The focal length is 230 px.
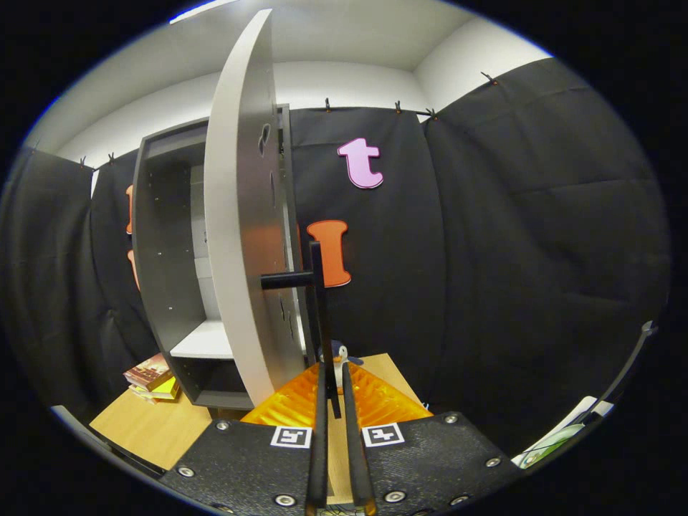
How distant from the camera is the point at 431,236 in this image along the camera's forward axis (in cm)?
88.4

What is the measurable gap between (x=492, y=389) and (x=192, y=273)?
1.220 metres

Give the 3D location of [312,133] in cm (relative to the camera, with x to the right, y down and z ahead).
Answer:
(-12.2, -59.3, 84.0)

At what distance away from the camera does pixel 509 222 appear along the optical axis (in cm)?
68.4

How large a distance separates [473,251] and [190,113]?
1682 mm

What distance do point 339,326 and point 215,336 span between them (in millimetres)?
501

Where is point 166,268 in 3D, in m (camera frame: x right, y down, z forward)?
(-0.437, 0.024, 0.460)

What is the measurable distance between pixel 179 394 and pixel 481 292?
122.0 cm

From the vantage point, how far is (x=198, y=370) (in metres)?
0.481

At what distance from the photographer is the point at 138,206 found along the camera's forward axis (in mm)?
346

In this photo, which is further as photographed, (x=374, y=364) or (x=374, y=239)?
(x=374, y=239)

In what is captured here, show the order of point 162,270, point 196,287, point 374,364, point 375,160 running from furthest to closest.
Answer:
point 375,160 > point 374,364 > point 196,287 > point 162,270

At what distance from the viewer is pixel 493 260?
76.1 centimetres

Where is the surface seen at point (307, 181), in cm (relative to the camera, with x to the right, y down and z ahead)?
(-13.7, -34.0, 85.8)

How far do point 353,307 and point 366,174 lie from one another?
595mm

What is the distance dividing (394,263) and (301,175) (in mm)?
533

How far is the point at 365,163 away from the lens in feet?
2.828

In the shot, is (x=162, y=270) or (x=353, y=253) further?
(x=353, y=253)

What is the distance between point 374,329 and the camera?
891 millimetres

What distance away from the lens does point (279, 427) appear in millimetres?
62

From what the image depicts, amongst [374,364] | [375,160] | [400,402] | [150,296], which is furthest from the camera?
[375,160]

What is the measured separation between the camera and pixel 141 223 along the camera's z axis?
0.361 metres

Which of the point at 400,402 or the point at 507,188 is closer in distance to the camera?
the point at 400,402
